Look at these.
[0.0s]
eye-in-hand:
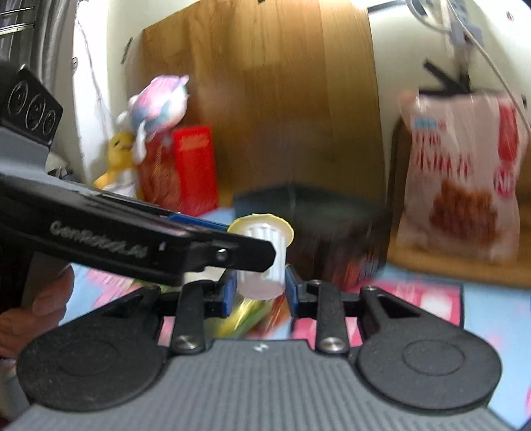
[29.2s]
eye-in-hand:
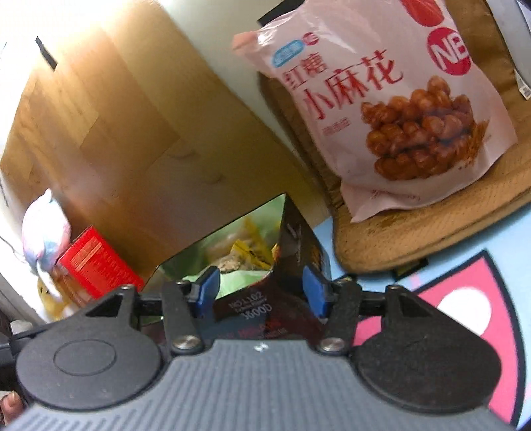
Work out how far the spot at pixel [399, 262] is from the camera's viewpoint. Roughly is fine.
166 mm

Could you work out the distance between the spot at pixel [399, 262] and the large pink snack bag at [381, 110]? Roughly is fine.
123 mm

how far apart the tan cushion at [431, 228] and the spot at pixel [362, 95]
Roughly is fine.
123 mm

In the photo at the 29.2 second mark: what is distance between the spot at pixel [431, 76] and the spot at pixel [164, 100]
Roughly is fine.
287 mm

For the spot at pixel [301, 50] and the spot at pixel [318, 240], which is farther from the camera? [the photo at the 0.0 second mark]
the spot at pixel [301, 50]

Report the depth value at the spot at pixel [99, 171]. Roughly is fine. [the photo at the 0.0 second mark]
793 mm

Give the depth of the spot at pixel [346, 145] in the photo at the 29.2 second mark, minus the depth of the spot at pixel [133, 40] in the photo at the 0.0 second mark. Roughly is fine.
-366 mm

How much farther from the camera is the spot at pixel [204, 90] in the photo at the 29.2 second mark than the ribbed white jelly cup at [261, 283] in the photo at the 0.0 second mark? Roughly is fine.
126 mm

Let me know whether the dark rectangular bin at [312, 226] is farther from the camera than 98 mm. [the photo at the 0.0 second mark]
yes

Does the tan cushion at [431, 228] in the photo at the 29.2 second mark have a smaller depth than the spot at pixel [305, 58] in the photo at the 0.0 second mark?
yes

